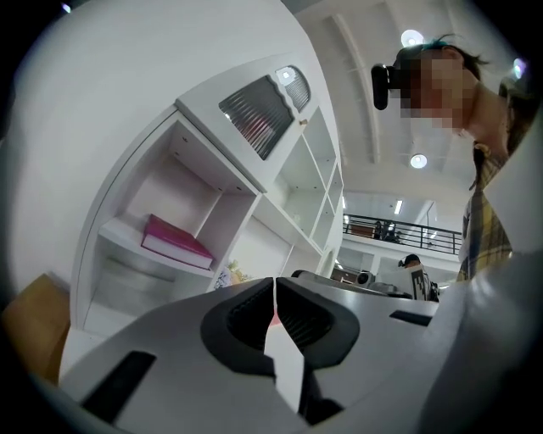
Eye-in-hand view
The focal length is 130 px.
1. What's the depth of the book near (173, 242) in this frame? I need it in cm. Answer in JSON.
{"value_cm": 20.7}
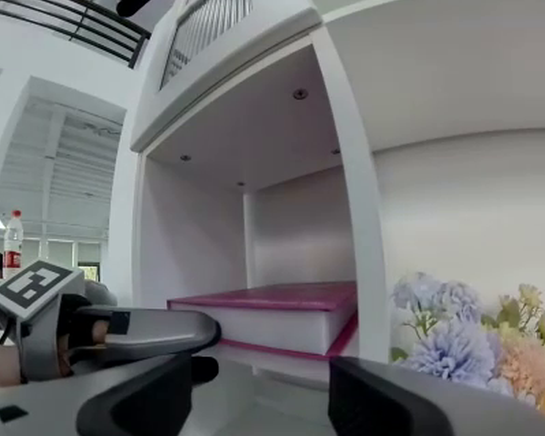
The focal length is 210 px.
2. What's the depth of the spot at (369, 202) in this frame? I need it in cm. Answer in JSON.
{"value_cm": 10.5}
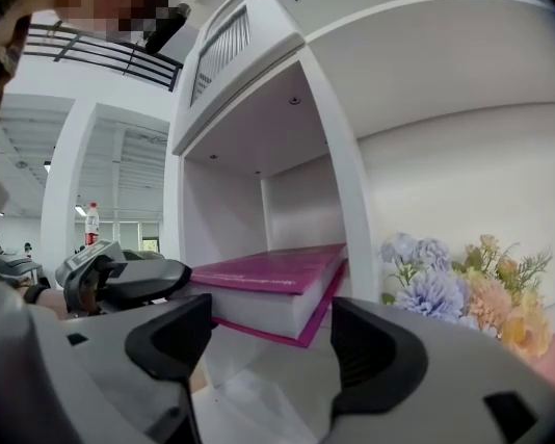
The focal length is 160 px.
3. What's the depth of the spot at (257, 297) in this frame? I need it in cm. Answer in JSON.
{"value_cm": 8.4}
